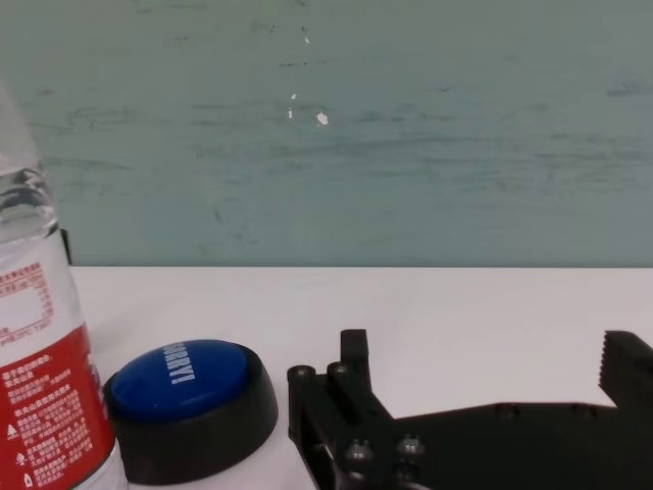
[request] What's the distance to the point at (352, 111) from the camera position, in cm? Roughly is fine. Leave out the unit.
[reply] 47
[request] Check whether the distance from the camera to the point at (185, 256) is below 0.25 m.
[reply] no
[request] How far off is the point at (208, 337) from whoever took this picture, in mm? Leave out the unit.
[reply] 418
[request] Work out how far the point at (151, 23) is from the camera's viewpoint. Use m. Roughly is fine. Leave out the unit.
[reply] 0.49
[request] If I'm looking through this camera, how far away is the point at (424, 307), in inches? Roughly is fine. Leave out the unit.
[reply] 17
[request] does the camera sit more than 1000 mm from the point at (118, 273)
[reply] no
